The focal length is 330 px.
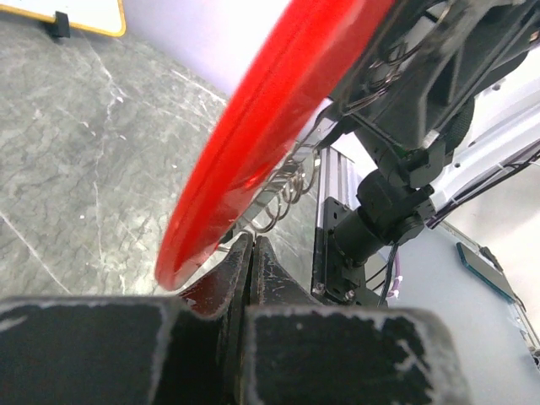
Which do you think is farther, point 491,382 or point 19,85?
point 491,382

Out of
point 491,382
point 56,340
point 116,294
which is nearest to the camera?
point 56,340

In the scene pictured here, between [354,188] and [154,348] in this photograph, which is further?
[354,188]

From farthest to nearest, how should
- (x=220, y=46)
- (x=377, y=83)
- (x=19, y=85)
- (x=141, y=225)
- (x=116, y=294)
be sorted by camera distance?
1. (x=220, y=46)
2. (x=19, y=85)
3. (x=141, y=225)
4. (x=116, y=294)
5. (x=377, y=83)

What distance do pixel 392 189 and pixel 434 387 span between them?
1.230 ft

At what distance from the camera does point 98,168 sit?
0.338 meters

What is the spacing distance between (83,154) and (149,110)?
0.138m

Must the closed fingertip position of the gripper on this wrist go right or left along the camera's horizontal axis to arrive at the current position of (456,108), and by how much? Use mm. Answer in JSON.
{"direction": "right", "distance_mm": 82}

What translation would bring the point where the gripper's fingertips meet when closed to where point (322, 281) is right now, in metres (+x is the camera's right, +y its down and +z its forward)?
(0.065, 0.076, 0.261)

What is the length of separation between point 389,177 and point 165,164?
25.6 centimetres

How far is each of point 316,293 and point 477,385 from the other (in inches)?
11.21

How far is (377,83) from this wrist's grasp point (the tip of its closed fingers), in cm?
8.0

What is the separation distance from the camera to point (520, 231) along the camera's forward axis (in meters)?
0.899

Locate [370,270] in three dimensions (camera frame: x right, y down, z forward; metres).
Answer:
(0.150, 0.097, 0.486)

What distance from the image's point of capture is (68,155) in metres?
0.328

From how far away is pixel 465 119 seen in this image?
0.821 feet

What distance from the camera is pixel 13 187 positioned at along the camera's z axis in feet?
0.908

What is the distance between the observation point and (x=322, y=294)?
15.65 inches

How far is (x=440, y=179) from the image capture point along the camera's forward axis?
1.176 feet

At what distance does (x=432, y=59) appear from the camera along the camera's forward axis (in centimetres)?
7.3

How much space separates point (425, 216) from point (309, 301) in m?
0.354

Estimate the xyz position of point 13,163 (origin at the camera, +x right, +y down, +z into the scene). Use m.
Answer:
(-0.227, -0.037, 0.290)

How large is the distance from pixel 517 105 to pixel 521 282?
853 millimetres

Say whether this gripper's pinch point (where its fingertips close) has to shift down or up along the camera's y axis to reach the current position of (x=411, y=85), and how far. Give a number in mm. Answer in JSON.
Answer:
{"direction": "up", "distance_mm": 52}

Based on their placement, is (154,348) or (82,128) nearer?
(154,348)

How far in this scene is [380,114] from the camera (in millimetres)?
127

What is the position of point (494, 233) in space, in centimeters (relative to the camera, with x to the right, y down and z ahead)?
(63.0, 8.0, 91.7)
